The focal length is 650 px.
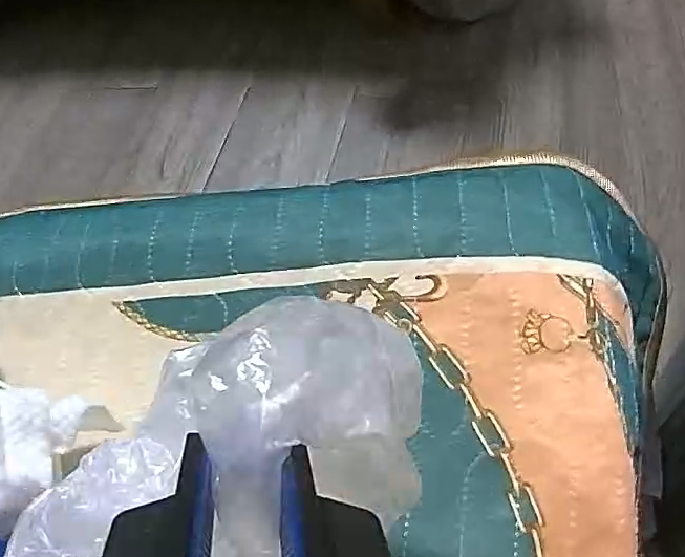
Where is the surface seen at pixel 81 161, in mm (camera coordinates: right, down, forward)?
(-289, -135, 673)

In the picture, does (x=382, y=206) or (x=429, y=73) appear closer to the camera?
(x=382, y=206)

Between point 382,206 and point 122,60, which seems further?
point 122,60

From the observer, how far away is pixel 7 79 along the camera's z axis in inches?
31.20

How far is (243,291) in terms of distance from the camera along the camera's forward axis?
26.2 centimetres

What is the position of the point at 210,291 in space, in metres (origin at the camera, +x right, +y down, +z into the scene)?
(-0.055, 0.005, 0.266)

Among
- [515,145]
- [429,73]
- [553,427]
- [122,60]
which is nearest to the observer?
[553,427]

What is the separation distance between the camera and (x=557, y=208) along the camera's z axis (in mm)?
260

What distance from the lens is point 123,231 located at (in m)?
0.286

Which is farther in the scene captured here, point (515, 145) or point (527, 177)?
point (515, 145)

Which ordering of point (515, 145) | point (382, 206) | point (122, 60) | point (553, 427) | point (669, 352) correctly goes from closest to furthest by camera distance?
point (553, 427) < point (382, 206) < point (669, 352) < point (515, 145) < point (122, 60)

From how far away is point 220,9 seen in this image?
77.2 cm

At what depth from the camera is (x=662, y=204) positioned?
0.532 m

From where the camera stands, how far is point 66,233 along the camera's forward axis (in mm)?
294

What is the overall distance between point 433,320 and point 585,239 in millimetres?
74

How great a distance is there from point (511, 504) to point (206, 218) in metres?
0.174

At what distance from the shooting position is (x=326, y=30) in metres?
0.712

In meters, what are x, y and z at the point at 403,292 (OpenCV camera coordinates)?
(0.023, 0.005, 0.248)

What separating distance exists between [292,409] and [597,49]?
0.655 meters

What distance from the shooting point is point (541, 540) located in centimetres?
19.7

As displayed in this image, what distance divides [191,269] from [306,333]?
152mm

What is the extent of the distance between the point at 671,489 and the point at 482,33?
1.687ft

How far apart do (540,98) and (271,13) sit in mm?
347
